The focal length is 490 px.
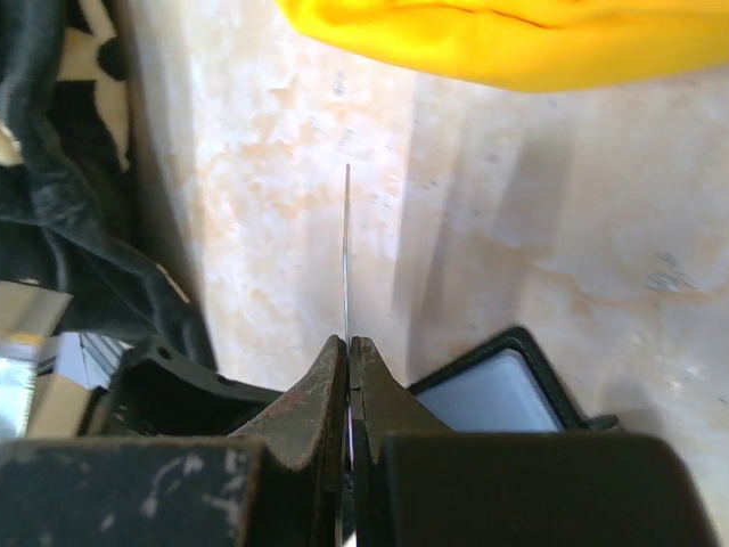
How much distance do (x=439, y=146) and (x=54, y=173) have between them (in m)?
0.26

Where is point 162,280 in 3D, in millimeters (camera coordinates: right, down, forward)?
(-151, 6, 368)

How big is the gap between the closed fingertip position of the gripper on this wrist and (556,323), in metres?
0.08

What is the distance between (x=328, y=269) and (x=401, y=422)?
181 mm

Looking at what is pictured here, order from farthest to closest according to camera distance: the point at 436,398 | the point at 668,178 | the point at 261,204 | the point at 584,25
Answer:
the point at 261,204, the point at 436,398, the point at 668,178, the point at 584,25

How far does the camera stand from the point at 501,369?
0.635 feet

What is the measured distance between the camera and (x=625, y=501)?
1.21 inches

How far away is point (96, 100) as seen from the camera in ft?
1.19

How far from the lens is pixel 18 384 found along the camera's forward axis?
14.7 centimetres

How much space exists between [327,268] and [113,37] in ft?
0.84

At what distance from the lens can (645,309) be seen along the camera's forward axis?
0.15 m

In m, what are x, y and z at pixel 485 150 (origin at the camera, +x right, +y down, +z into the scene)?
(0.044, -0.044, 0.178)

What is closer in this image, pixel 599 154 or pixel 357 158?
pixel 599 154

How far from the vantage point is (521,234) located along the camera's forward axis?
17.6 centimetres

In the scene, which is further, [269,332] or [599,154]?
[269,332]

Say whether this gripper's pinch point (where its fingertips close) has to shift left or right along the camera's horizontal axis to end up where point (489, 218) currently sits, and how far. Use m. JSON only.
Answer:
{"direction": "right", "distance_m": 0.050}

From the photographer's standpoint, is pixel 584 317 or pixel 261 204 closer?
pixel 584 317

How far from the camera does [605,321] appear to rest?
161mm

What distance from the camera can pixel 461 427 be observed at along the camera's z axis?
21.1 cm

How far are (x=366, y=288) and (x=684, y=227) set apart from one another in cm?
13.9

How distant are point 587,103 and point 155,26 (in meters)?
0.30

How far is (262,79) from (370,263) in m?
0.12

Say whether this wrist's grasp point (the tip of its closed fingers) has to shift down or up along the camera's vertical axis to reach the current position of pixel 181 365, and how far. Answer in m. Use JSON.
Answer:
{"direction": "down", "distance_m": 0.021}

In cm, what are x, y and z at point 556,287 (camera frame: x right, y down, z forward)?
(6.7, 0.5, 17.0)

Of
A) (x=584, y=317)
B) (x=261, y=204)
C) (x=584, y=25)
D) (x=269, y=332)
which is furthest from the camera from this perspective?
(x=269, y=332)

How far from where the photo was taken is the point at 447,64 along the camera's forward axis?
0.14 m

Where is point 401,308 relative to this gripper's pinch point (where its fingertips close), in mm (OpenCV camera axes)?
(21, -5, 79)
